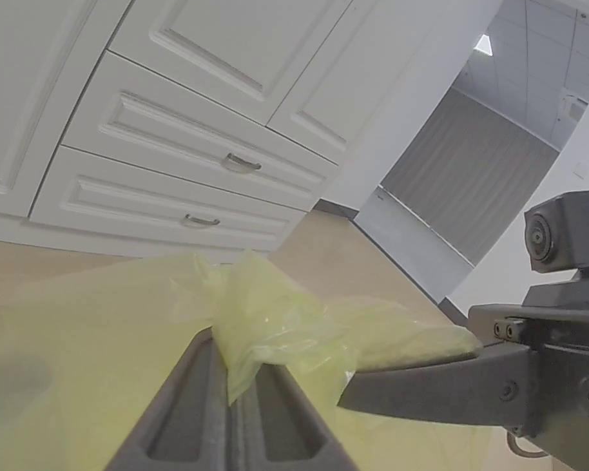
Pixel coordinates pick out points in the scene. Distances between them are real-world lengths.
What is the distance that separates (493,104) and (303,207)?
658.3 cm

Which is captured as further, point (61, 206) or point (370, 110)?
point (370, 110)

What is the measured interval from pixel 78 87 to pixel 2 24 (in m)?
0.152

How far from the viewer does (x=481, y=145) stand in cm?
590.6

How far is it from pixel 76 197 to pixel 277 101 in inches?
18.45

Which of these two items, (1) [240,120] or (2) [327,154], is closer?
(1) [240,120]

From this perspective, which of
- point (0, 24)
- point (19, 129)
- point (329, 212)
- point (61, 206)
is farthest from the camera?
point (329, 212)

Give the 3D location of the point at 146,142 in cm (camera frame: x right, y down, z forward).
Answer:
(-27.3, -16.8, 56.2)

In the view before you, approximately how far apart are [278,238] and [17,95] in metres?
0.877

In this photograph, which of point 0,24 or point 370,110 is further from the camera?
point 370,110

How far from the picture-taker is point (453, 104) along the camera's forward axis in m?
6.166

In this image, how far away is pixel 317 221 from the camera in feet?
7.113

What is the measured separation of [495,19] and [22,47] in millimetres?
4974

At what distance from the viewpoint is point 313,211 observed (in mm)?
2323

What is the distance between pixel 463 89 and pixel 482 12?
4748mm

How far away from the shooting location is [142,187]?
0.632 metres

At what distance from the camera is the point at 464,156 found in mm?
6076

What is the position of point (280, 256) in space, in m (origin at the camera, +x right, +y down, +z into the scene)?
(-0.056, 0.085, 1.390)

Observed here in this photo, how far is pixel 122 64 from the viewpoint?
1.401ft

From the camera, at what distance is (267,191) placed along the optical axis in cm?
90.6

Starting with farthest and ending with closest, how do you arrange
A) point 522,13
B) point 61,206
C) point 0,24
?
1. point 522,13
2. point 61,206
3. point 0,24

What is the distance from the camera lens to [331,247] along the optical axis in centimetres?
193.8

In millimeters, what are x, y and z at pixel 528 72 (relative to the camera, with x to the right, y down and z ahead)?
(3524, -2139, 4073)
